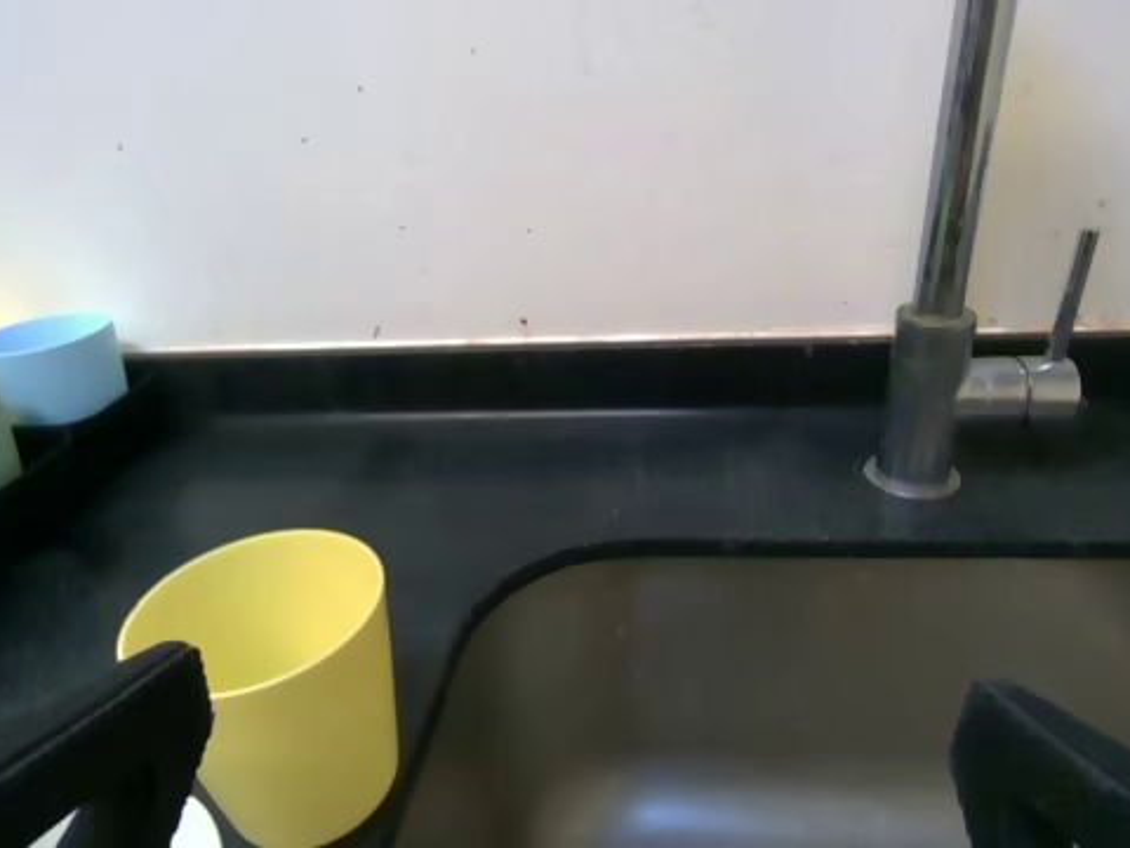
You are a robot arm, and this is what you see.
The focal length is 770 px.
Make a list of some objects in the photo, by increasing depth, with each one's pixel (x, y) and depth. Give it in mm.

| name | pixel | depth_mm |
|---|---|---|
| yellow cup | [290, 627] | 275 |
| metal faucet | [935, 380] | 374 |

